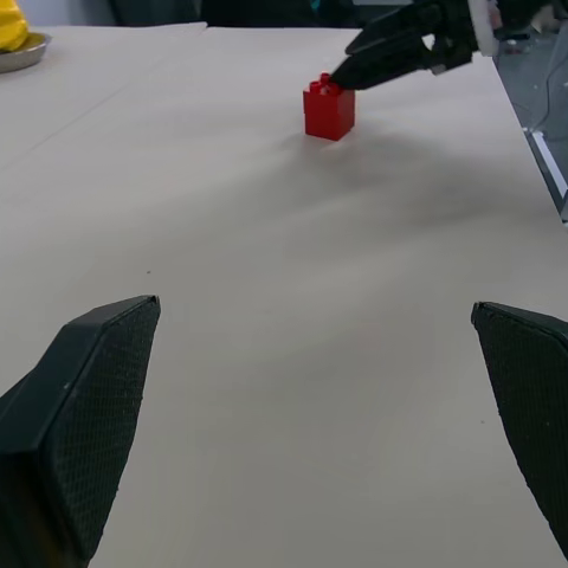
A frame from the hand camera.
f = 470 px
The true width of the red cube is 44 millimetres.
